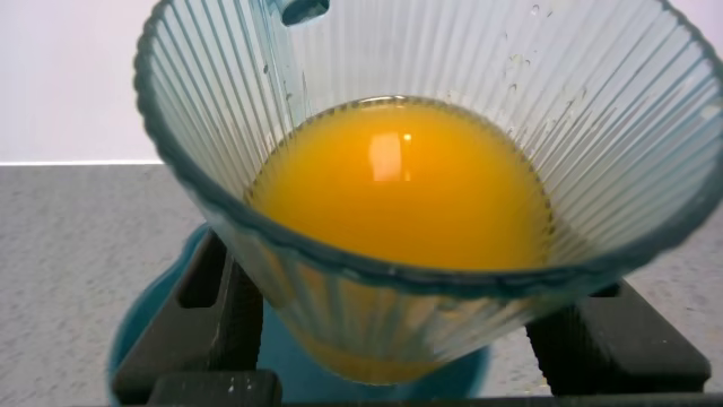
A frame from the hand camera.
[INFO] pixel column 189, row 337/the cup at column 564, row 103 closer to camera: pixel column 189, row 337
[INFO] depth reading for pixel column 66, row 72: 14.5 inches
[INFO] the liquid at column 401, row 181 depth value: 4.6 inches
[INFO] pixel column 543, row 347 camera depth: 3.5 inches
[INFO] the liquid at column 401, row 181 distance from the cup at column 564, row 103: 2.0 inches
[INFO] closer to viewer pixel column 155, row 180 vs pixel column 334, row 215: pixel column 334, row 215
[INFO] pixel column 416, row 207 range from camera: 4.4 inches
[INFO] pixel column 96, row 383 distance to camera: 12.0 inches
